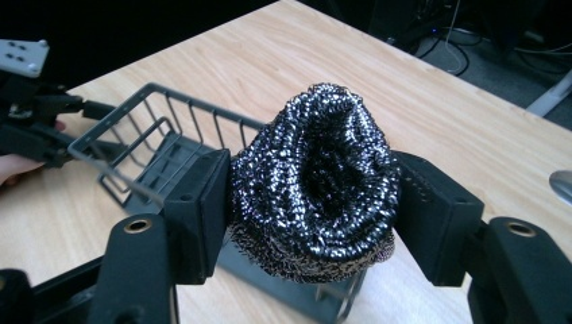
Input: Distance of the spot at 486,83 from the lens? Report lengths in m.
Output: 1.444
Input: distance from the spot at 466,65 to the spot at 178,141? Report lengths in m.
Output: 1.689
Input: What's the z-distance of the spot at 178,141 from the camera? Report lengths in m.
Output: 0.308
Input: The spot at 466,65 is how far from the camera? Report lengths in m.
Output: 1.530
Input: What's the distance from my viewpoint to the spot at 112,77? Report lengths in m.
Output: 0.447
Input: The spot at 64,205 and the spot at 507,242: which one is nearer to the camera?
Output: spot at 507,242
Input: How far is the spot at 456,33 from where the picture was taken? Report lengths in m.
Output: 1.724
